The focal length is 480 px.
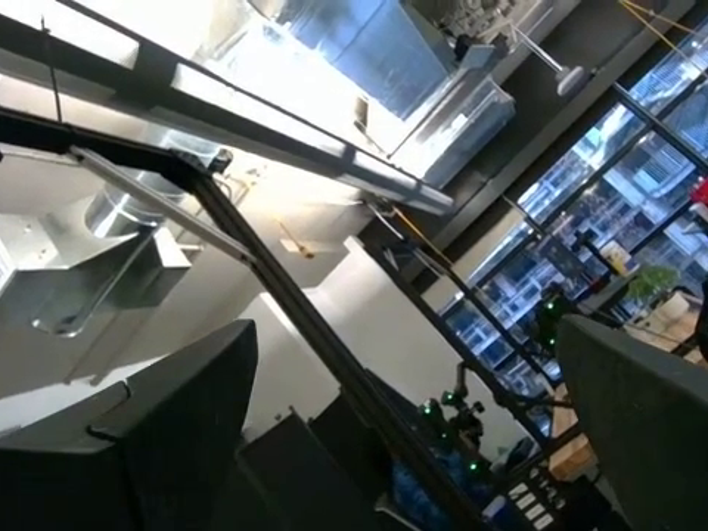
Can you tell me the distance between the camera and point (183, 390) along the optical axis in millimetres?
74

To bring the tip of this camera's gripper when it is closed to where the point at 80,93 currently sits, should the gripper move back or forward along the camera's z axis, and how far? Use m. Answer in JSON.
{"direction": "forward", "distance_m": 1.027}

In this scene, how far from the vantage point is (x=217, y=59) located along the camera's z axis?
6.141 feet

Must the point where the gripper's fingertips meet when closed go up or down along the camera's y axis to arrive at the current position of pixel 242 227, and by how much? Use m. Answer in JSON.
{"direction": "up", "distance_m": 0.080}

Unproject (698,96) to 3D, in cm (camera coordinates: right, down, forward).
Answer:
(284.5, -139.4, 382.1)

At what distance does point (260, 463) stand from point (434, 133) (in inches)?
107.29

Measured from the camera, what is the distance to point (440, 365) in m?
4.35

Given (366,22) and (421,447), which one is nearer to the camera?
(421,447)

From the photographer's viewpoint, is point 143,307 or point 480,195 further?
point 480,195

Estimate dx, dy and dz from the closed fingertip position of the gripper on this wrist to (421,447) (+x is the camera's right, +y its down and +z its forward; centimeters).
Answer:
(8.2, 24.2, 57.6)

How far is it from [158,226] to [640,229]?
3.79 metres

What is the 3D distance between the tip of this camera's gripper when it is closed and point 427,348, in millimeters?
4440

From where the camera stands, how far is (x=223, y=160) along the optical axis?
243.6cm

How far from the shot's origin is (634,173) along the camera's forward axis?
409.3 cm

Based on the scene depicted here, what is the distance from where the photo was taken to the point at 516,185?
15.411ft

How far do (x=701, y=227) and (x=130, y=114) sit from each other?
4.01 metres

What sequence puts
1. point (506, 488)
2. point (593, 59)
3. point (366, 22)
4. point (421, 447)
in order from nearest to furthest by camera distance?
point (421, 447) < point (506, 488) < point (366, 22) < point (593, 59)

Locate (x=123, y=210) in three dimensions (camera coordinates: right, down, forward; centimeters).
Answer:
(-100.6, -24.2, 213.0)

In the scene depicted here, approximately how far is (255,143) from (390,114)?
138.2cm

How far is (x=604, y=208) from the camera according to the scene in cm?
422.7

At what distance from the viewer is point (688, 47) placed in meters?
3.90

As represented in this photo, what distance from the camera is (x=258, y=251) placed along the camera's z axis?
2.591ft

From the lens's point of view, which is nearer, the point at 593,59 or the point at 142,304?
the point at 142,304

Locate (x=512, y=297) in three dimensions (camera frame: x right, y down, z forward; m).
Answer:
(1.530, 0.305, 4.588)

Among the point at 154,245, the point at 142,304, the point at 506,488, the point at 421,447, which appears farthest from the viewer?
the point at 142,304

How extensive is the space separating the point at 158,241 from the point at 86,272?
38.4 centimetres

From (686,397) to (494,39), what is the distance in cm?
380.8
